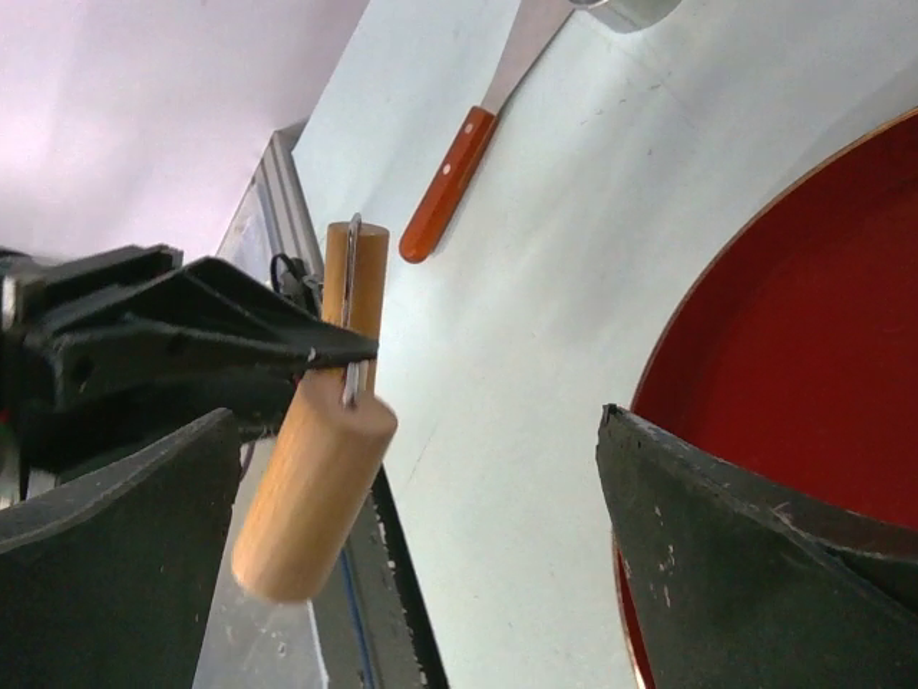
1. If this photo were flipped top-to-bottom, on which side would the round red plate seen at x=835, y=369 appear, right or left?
right
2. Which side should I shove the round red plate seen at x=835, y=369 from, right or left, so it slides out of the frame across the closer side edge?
left
